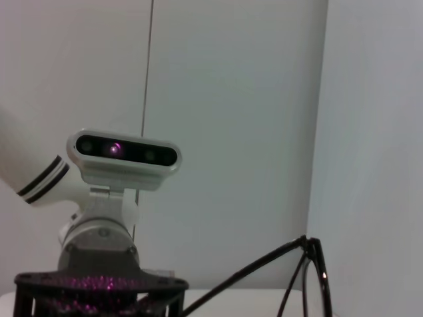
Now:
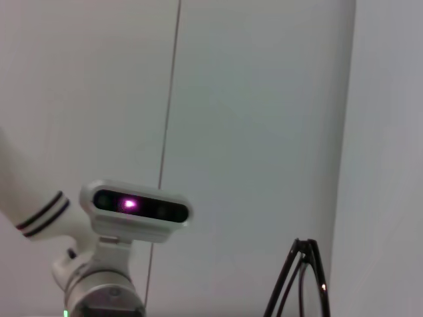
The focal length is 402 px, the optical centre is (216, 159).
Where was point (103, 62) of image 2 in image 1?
[81, 34]
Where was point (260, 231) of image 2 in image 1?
[241, 200]
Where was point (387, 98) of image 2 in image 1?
[361, 68]
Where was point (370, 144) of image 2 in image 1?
[345, 113]
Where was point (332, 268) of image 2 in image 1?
[309, 233]
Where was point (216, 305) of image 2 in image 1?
[200, 271]
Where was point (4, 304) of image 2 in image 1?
out of view
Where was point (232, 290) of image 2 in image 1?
[214, 257]
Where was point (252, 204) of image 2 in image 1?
[232, 174]
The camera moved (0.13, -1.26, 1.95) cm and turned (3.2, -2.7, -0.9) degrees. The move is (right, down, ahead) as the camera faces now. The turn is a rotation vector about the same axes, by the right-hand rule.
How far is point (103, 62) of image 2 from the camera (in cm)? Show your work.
In image 1: (81, 34)
Lens distortion: small
Corrected for the turn = (81, 34) rotated by (-3.2, 2.7, 0.9) degrees = (105, 58)
Disparity in y = 58 - 62 = -4 px, too small to triangulate
Depth ~ 76.4 cm
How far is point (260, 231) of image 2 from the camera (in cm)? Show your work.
In image 1: (241, 200)
Lens distortion: small
Corrected for the turn = (241, 200) rotated by (-3.2, 2.7, 0.9) degrees = (260, 224)
Disparity in y = 224 - 231 = -7 px, too small to triangulate
Depth ~ 85.3 cm
